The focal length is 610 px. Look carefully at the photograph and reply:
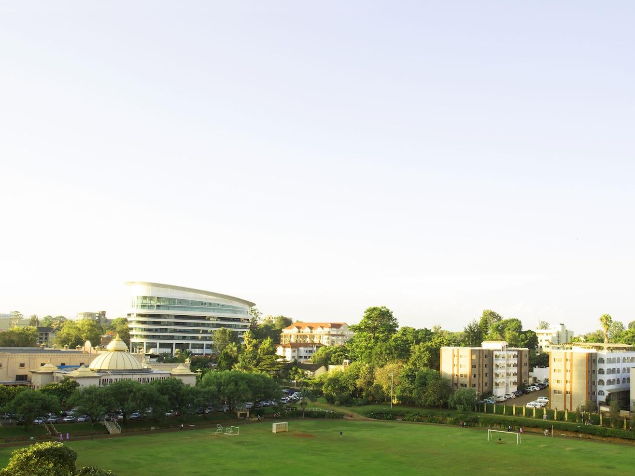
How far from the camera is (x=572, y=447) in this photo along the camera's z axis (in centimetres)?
6628

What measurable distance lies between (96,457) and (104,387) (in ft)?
62.0

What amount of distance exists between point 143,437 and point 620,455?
2088 inches

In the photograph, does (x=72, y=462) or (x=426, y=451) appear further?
(x=426, y=451)

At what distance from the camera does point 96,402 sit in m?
72.6

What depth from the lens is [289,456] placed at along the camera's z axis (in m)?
60.2

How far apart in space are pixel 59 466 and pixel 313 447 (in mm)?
46056

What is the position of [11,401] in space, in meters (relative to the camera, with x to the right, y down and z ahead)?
(-34.06, 18.47, 69.98)

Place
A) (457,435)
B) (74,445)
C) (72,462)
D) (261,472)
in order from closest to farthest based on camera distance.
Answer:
(72,462), (261,472), (74,445), (457,435)

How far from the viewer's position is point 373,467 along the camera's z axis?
182 ft

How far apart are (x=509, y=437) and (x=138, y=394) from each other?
46265mm

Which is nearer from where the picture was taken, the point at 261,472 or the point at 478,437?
the point at 261,472

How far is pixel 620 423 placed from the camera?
73.3m

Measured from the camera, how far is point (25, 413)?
68395 millimetres

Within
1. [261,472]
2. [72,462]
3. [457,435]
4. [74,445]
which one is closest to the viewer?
[72,462]

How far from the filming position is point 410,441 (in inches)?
2806

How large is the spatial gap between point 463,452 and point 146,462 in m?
32.0

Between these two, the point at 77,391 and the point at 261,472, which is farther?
the point at 77,391

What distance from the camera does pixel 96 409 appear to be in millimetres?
72099

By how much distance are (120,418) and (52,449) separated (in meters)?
59.1

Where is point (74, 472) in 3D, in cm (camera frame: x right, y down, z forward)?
(-944, 918, 2407)

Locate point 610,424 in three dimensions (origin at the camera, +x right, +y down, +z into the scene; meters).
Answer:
(37.41, 23.84, 74.39)

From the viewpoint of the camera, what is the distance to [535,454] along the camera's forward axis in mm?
62290
